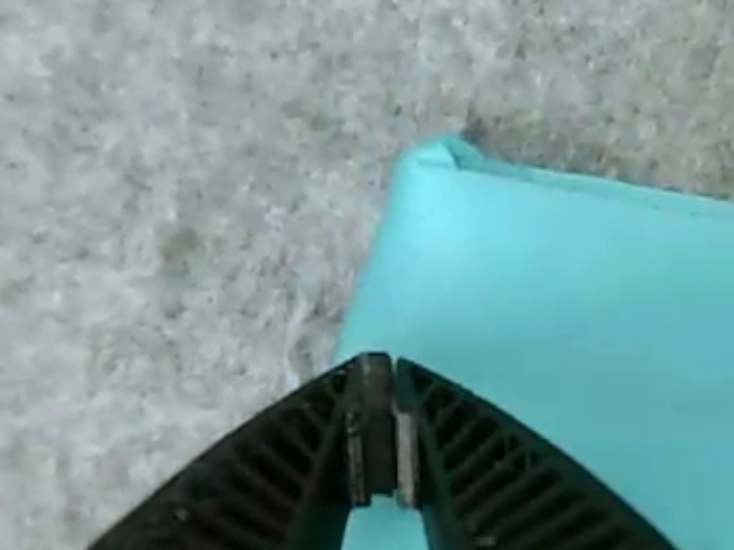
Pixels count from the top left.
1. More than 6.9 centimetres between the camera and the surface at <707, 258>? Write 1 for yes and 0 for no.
1
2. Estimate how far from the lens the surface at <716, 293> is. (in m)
0.140 metres
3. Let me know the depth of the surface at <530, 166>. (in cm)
14.0 centimetres
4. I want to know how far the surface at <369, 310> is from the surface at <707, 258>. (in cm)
5.1 centimetres
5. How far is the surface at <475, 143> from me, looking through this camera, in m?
0.140 metres
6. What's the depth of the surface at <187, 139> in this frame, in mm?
136 millimetres
